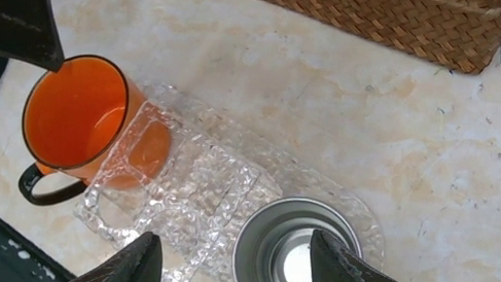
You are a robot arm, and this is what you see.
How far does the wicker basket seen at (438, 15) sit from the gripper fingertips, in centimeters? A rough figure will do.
24
